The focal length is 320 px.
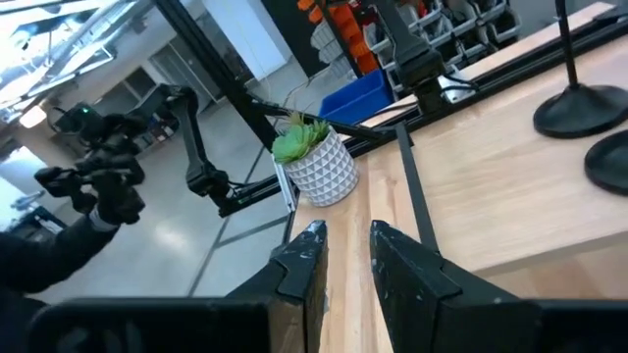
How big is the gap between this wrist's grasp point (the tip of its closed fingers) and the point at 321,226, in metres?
0.01

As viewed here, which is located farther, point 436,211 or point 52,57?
point 52,57

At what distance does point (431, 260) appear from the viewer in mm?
74

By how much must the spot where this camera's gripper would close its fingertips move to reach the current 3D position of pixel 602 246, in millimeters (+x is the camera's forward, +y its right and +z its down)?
(93, 176, 26)

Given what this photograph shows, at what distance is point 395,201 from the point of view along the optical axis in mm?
560

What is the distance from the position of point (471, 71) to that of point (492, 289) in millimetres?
789

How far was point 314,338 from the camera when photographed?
0.07 metres

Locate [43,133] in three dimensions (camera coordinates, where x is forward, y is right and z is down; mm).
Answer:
(4568, -3974, -645)

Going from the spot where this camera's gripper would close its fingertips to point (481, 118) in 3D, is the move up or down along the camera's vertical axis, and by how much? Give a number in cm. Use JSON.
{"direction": "up", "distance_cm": 8.8}

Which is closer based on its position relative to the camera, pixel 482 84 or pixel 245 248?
pixel 482 84

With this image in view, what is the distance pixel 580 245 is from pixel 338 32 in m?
2.50

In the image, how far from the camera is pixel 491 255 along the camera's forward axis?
0.23 m

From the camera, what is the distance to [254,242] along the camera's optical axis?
2.35 m

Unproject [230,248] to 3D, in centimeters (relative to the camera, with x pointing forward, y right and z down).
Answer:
(247.9, -67.0, 55.5)

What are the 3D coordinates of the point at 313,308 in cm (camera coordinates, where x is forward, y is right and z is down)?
(6.9, 0.0, 2.9)

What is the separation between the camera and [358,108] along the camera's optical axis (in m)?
2.13

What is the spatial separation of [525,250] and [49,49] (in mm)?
5845

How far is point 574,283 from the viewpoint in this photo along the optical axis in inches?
12.51

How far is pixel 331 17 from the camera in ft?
7.78

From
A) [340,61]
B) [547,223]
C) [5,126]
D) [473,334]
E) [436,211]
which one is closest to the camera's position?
[473,334]

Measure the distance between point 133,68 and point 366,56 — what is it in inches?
150.46

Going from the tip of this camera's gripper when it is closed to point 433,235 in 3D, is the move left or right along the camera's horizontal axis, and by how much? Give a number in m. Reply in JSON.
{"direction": "right", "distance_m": 0.079}

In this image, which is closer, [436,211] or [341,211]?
[436,211]

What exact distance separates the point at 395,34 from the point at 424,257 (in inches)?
25.63

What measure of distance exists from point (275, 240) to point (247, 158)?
168.9cm

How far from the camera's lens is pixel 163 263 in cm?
292.9

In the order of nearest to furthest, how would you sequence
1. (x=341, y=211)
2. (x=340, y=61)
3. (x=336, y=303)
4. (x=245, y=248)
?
(x=336, y=303) < (x=341, y=211) < (x=245, y=248) < (x=340, y=61)
